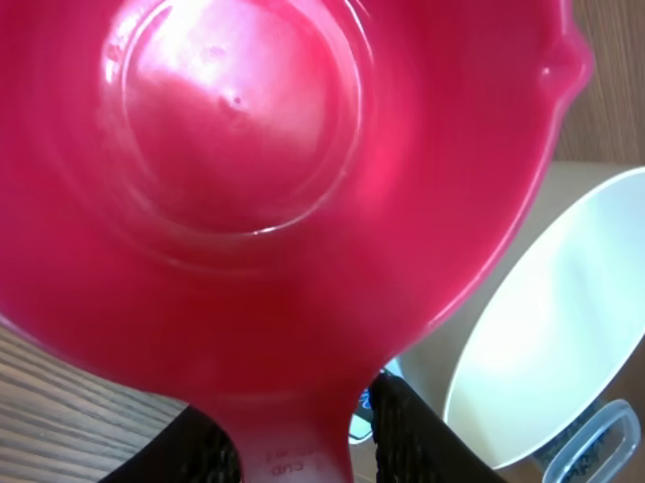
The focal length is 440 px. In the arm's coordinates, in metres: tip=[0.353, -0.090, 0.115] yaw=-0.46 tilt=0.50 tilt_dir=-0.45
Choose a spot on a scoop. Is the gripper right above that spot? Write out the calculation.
Scoop: at (212, 181)
Going straight down, the gripper lands at: (179, 207)
Offset right in the picture: about -0.007 m (as if seen from straight overhead; perspective puts the point's pixel right of the landing spot)
Offset up in the picture: about 0.040 m
Picture right, in the arm's axes = (cos(yaw), sin(yaw)) = (cos(-0.46), sin(-0.46)) = (0.896, -0.444)
Picture up, in the arm's axes = (-sin(yaw), cos(yaw)) = (0.444, 0.896)
Move = offset right * picture right + offset up * picture up = -0.007 * (0.896, -0.444) + 0.040 * (0.444, 0.896) = (0.011, 0.039) m
New position = tip + move = (0.353, -0.090) + (0.011, 0.039) = (0.364, -0.051) m
Distance to move = sqrt(0.011^2 + 0.039^2) = 0.041 m
Lined up (within 0.02 m)? 0.041 >= 0.02, so no
